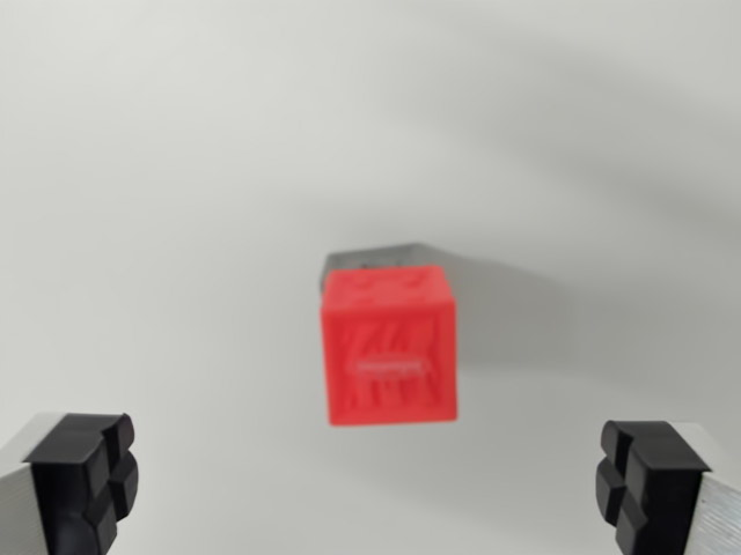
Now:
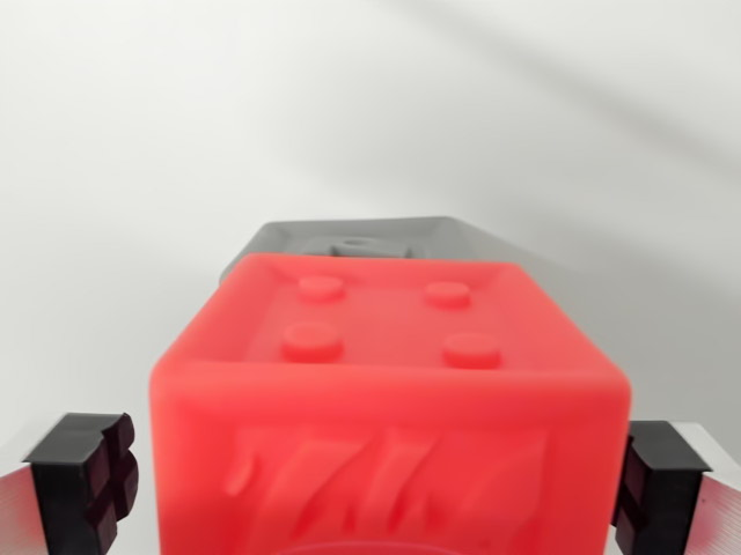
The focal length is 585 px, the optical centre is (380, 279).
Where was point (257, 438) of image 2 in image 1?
[351, 325]
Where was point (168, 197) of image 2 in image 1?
[280, 246]
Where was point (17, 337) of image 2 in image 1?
[208, 322]
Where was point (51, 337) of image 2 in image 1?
[225, 320]
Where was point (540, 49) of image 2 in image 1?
[452, 161]
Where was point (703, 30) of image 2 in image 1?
[530, 145]
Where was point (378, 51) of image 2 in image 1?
[376, 170]
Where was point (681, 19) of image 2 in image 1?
[518, 141]
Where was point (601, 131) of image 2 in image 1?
[487, 196]
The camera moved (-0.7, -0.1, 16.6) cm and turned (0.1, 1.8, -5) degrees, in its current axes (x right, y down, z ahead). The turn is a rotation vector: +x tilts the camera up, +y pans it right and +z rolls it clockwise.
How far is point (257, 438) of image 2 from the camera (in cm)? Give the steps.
Match in image 1: (351, 325)
Lens distortion: small
Without the rotation = (351, 325) rotated by (-0.1, -1.8, 5) degrees = (329, 323)
Disparity in y = 323 - 438 = -115 px
Pixels from centre = 323 - 279 = 44 px
Depth = (focal length * move down - pixels from centre * move ahead) / disparity = (585 * (-0.1) - 44 * 16.6) / (-115) = (-58.5 - 730.4) / (-115) = -788.9 / (-115) = 6.9 cm
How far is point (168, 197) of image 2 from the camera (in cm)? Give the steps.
Match in image 1: (280, 246)
Lens distortion: small
Without the rotation = (280, 246) rotated by (-0.1, -1.8, 5) degrees = (264, 237)
Disparity in x = 264 - 168 = 96 px
Pixels from centre = 264 - 380 = -116 px
Depth = (focal length * move right - pixels from centre * move ahead) / disparity = (585 * (-0.7) - (-116) * 16.6) / 96 = (-409.5 - (-1925.6)) / 96 = 1516.1 / 96 = 15.8 cm
